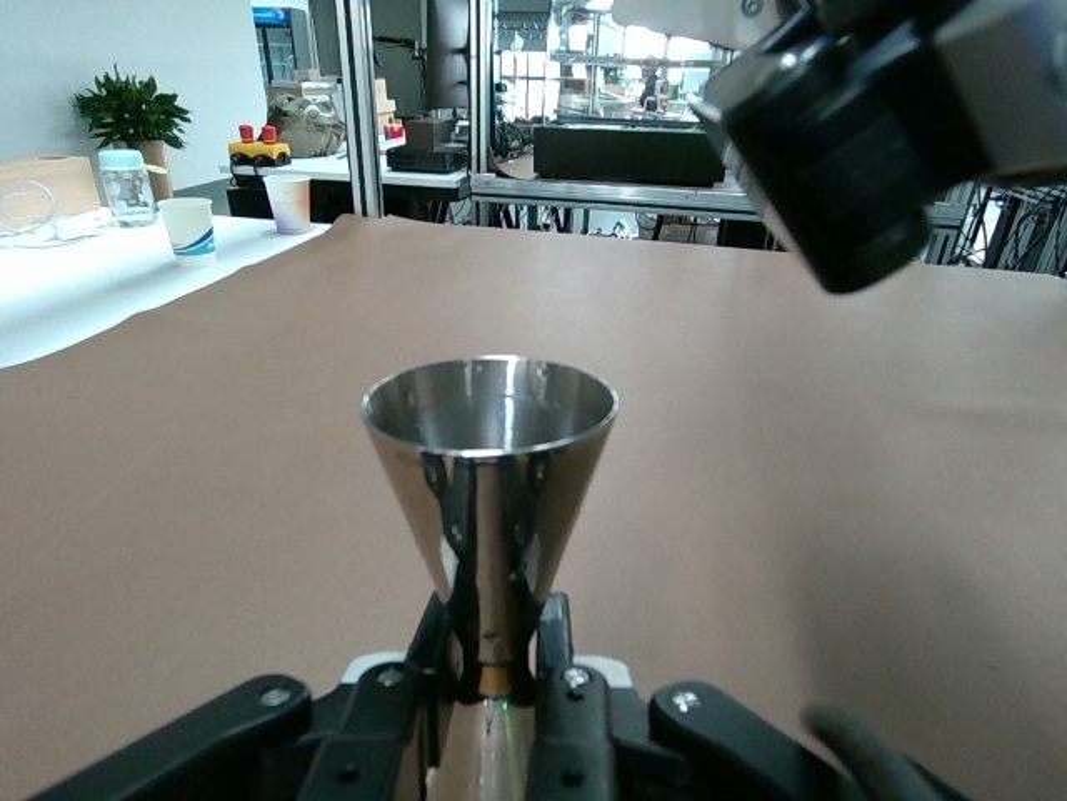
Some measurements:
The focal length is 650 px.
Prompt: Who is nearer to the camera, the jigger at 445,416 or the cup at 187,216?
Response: jigger

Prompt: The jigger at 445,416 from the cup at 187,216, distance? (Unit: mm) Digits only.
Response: 921

